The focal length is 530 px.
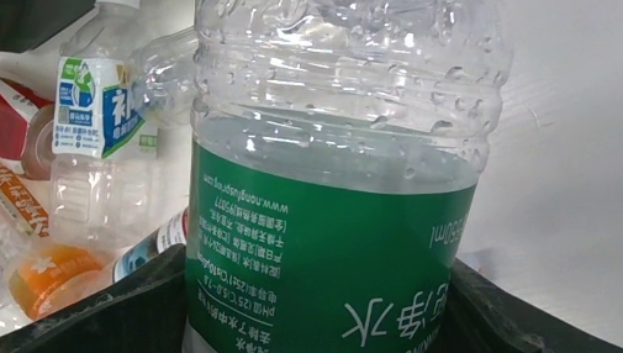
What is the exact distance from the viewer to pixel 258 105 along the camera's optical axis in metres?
0.098

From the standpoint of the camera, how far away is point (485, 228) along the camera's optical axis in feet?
1.085

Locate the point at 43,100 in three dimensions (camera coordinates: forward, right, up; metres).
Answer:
(0.406, -0.203, 0.057)

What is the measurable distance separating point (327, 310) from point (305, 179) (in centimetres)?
2.4

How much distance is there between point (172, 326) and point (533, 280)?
0.867 ft

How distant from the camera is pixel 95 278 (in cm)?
40.0

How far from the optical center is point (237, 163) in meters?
0.094

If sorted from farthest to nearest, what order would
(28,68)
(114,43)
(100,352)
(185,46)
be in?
(28,68), (114,43), (185,46), (100,352)

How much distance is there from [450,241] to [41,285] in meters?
0.382

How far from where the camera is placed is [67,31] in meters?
0.461

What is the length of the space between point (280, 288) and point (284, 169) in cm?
2.1

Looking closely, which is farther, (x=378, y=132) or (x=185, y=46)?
(x=185, y=46)

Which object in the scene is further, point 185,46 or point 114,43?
point 114,43

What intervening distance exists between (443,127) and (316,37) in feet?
0.095

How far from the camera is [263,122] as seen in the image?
0.097m

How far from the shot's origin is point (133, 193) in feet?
1.309

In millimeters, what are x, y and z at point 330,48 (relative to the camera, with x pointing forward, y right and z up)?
(99, 3, 23)

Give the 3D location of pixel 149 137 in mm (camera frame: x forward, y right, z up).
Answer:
(408, -123, 29)

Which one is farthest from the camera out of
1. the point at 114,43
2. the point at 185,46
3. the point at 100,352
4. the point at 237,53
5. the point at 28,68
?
the point at 28,68

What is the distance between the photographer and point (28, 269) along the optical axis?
403mm

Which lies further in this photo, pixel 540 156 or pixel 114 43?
pixel 114 43

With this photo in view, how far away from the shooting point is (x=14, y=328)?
1.414 ft
